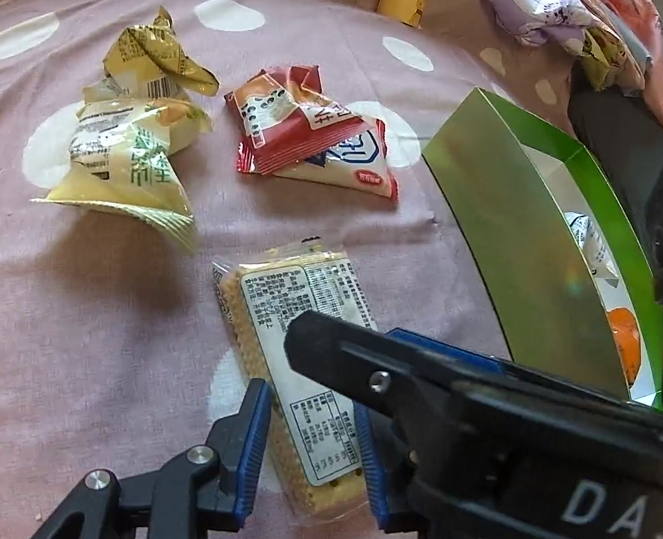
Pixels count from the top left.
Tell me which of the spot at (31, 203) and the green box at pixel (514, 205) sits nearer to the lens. The spot at (31, 203)
